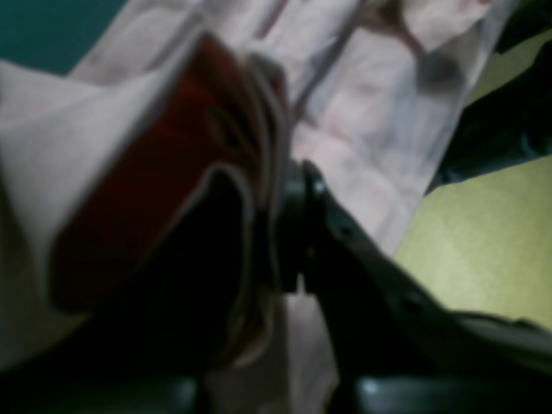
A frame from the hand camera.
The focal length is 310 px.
1. Give me the depth of the yellowish floor seen at <508, 241>.
107.8 cm
2. Give me the depth of the surface at <365, 213>.
18.5 cm
3. Give me the depth of the surface at <522, 21>.
63.7 cm
4. Give me the depth of the surface at <331, 127>.
18.6 cm
5. Give me the depth of the surface at <514, 175>.
113.9 cm
6. Give me the depth of the surface at <408, 25>.
21.2 cm
